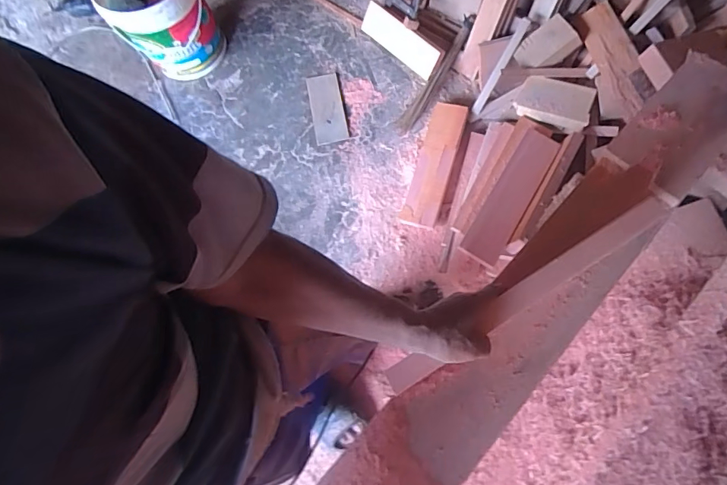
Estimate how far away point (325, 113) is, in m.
1.627
